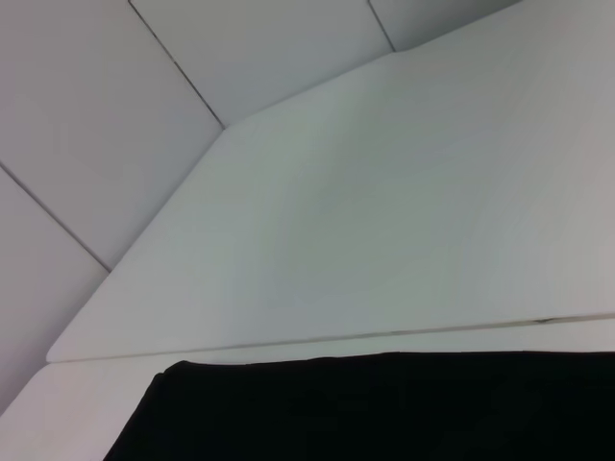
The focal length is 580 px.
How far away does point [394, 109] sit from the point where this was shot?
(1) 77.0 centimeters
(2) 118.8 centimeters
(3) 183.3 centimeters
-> 1
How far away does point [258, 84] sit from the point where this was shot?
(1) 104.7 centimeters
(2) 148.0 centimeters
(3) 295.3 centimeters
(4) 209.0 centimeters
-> 1
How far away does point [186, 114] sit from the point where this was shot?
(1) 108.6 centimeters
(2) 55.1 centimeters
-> 1
